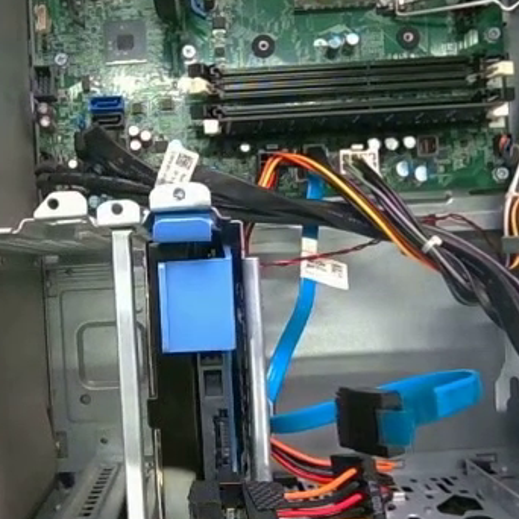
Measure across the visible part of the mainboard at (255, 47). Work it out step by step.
Actual size ≈ 24.5 cm
Endpoints: (32, 44), (504, 51)
Size in pixels = sqrt((504 - 32)^2 + (51 - 44)^2) = 472 px
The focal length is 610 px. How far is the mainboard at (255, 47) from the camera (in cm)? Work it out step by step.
Distance from the camera = focal length * actual size / size in pixels = 610 * 24.5 / 472 = 31.7 cm
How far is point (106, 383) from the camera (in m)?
0.326
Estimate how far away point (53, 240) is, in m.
0.221
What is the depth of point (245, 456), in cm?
18.3
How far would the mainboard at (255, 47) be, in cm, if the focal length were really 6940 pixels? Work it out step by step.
Distance from the camera = focal length * actual size / size in pixels = 6940 * 24.5 / 472 = 360.2 cm
